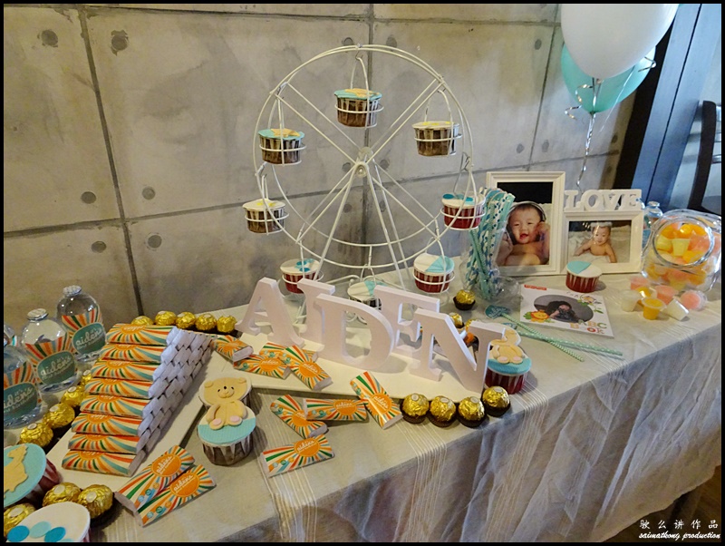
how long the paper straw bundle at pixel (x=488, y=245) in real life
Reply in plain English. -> The true length of the paper straw bundle at pixel (x=488, y=245), not its pixel size, is 20.4 cm.
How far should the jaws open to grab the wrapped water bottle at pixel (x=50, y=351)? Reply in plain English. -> From the image, the width of the wrapped water bottle at pixel (x=50, y=351) is estimated at 6.7 cm.
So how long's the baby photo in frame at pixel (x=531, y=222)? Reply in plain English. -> The length of the baby photo in frame at pixel (x=531, y=222) is about 21.2 cm.
